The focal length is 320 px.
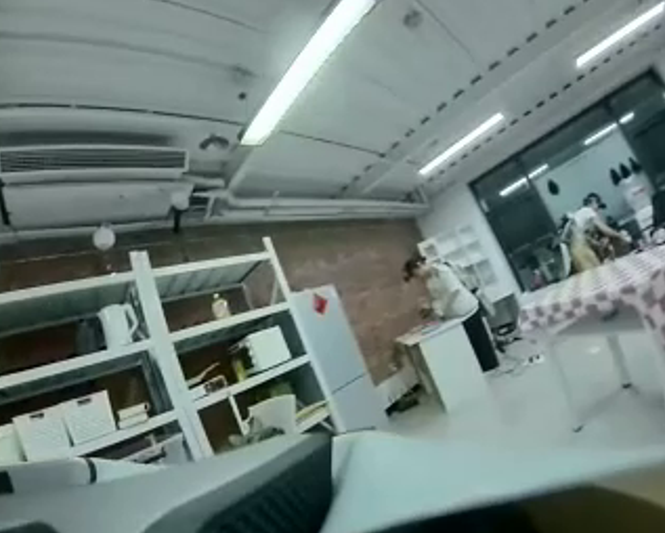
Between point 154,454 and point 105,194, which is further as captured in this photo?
point 105,194

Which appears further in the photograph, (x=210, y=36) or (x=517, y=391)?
(x=517, y=391)

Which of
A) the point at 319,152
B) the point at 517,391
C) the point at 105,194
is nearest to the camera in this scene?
the point at 105,194

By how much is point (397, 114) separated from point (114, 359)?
127.22 inches

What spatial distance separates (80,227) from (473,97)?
3.82 m

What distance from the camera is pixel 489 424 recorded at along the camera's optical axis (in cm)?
200.1

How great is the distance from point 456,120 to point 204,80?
2641mm

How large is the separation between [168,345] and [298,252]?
6.707 feet

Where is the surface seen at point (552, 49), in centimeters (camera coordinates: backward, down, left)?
(-234.3, -216.2, -213.1)

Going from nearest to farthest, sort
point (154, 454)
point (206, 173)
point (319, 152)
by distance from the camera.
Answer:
1. point (154, 454)
2. point (206, 173)
3. point (319, 152)

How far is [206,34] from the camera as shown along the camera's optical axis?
60.73 inches

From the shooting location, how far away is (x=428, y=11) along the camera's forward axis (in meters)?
1.89

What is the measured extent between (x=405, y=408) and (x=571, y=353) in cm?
178.6

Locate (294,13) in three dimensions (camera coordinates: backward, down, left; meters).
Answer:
(-1.630, -1.539, 0.243)

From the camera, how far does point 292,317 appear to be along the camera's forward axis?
2.32 metres

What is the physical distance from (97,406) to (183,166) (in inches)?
64.81

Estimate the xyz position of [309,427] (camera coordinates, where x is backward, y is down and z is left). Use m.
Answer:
(-1.944, 1.062, 0.160)

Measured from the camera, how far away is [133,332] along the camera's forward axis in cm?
166.0

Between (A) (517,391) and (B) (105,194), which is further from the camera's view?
(A) (517,391)

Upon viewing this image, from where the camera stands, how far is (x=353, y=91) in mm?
2523

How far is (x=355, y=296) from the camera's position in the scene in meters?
3.80

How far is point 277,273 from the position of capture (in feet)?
7.87

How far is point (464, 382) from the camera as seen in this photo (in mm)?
2660
